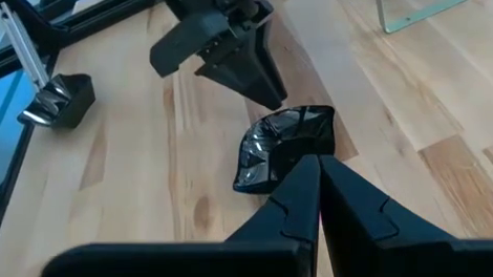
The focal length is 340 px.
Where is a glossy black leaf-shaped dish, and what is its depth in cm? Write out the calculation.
Position in the image: (291, 134)
Endpoints: (237, 173), (333, 113)
Apparent size = sqrt((333 - 237)^2 + (173 - 113)^2) = 113 px
True size: about 10.0 cm
Distance from the camera = focal length * true size / apparent size = 340 * 10.0 / 113 = 30.1 cm
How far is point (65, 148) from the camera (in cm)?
43.6
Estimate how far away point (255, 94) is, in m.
0.306
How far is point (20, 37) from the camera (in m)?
0.546
